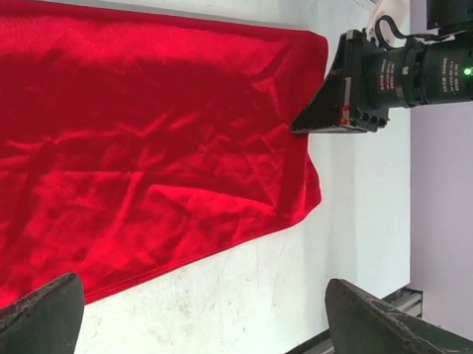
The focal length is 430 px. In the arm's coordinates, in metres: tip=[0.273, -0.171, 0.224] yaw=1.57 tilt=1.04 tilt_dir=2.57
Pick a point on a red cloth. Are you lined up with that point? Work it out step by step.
Red cloth: at (79, 145)
Spot straight below the gripper: (4, 247)
Error right in the picture: about 0.060 m
Error up in the picture: about 0.077 m
Picture right, in the arm's axes = (cos(yaw), sin(yaw)) = (cos(1.57), sin(1.57)) = (0.001, 1.000)
Picture up, in the arm's axes = (-sin(yaw), cos(yaw)) = (-1.000, 0.001)
Move = error right * picture right + error up * picture up = 0.060 * (0.001, 1.000) + 0.077 * (-1.000, 0.001) = (-0.077, 0.060) m
Goal = tip + move = (0.273, -0.171) + (-0.077, 0.060) = (0.196, -0.111) m
Length of the move = sqrt((-0.077)^2 + 0.060^2) = 0.098 m
Lined up (within 0.02 m)? 0.098 >= 0.02, so no
